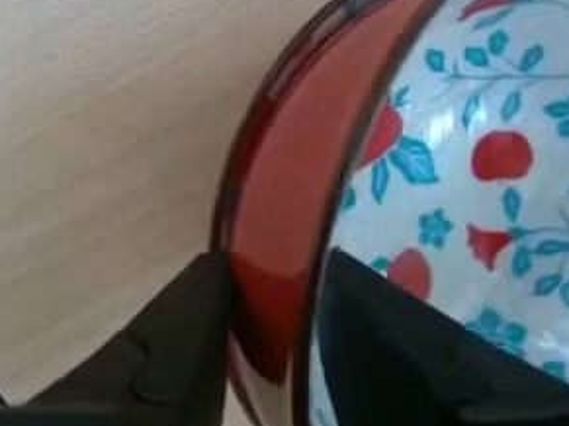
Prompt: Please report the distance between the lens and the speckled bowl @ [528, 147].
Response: Somewhere near 0.135m.

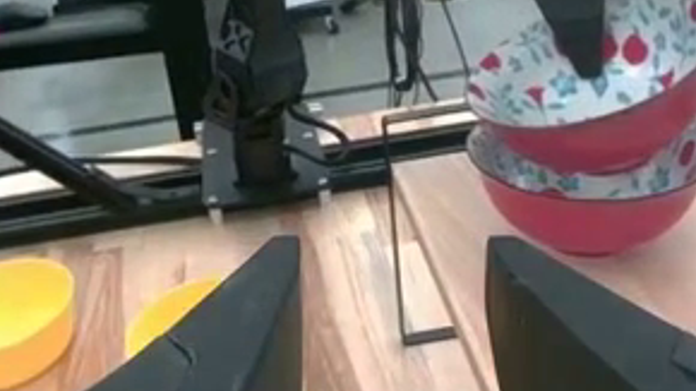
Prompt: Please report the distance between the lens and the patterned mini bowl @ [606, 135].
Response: Somewhere near 0.342m.

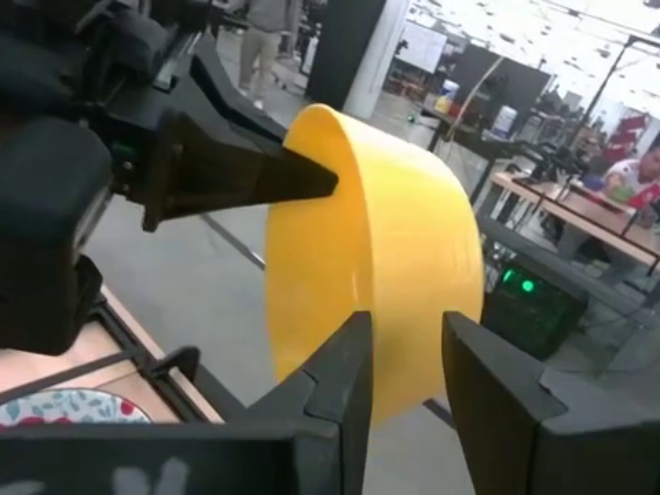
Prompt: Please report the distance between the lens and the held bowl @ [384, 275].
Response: Somewhere near 0.115m.

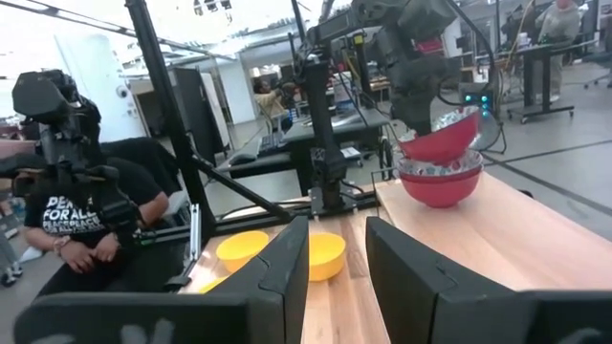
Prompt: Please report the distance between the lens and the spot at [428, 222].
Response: Somewhere near 0.430m.

